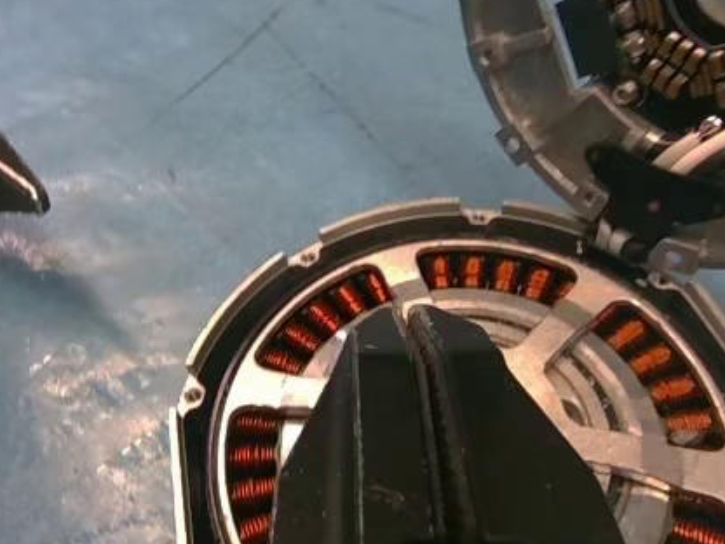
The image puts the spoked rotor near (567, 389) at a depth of 0.118 m.
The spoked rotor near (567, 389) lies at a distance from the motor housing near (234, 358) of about 0.057 m.
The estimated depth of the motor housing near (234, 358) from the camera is 0.120 m.
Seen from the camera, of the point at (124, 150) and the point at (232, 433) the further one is the point at (124, 150).
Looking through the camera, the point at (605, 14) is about 0.118 m away.
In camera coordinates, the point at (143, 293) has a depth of 0.172 m.
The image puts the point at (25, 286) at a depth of 0.174 m.
